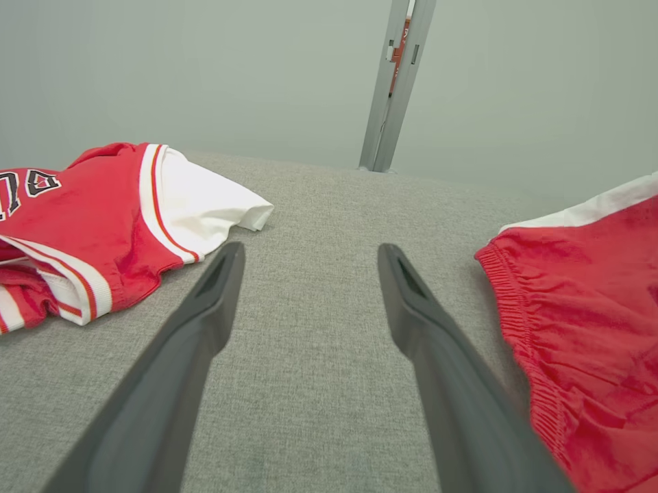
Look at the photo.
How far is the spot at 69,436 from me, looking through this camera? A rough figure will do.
Approximately 15 cm.
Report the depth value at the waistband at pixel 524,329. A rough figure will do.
Its depth is about 22 cm.
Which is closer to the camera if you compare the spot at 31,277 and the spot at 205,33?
The spot at 31,277 is the nearer one.
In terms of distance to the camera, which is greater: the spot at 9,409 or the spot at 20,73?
The spot at 20,73, by depth.
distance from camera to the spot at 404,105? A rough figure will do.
I'd estimate 70 cm.
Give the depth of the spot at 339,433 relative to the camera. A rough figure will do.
17 cm or so.
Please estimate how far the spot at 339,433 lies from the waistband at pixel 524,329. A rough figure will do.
Estimated: 13 cm.
